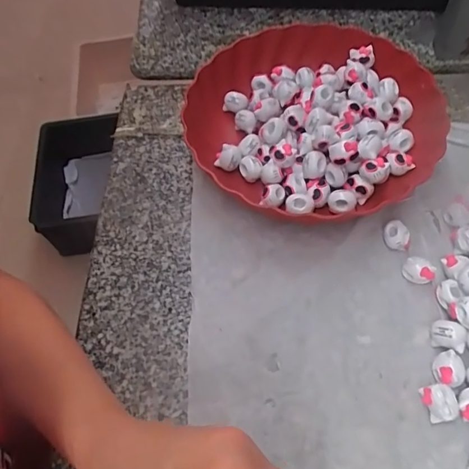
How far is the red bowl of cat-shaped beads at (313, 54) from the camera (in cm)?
44.5
